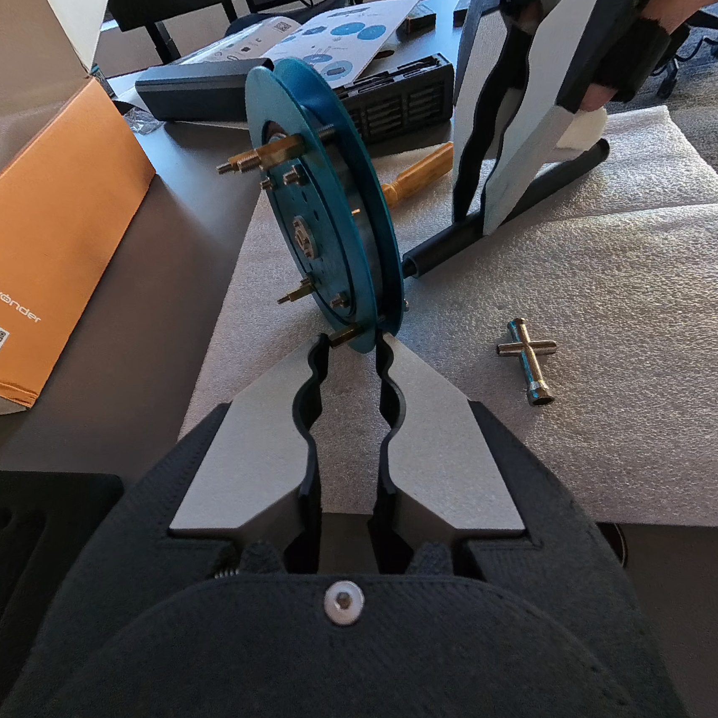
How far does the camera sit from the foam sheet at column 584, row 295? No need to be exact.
Around 0.18m.
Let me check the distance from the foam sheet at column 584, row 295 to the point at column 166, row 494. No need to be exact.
About 0.21m.
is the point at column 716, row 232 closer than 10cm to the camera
No.
